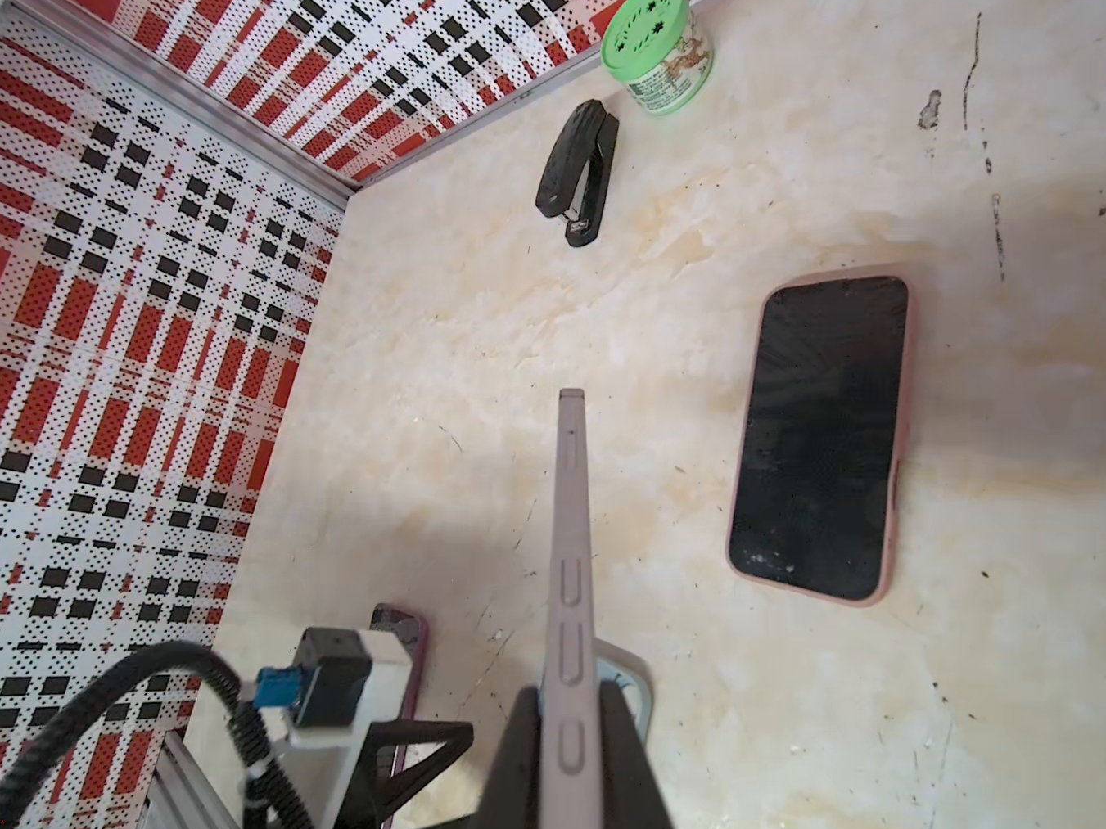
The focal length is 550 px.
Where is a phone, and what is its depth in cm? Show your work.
Location: (824, 412)
Opposite edges: (805, 589), (847, 277)
Size in pixels = √((847 - 805)² + (589 - 277)²) = 315 px
Physical size ≈ 14.5 cm
Distance from the camera = focal length · physical size / size in pixels = 550 · 14.5 / 315 = 25.3 cm
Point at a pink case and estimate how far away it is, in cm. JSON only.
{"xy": [879, 268], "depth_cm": 28.2}
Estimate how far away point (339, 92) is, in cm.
68.4
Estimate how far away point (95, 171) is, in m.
0.652
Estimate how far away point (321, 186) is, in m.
0.826
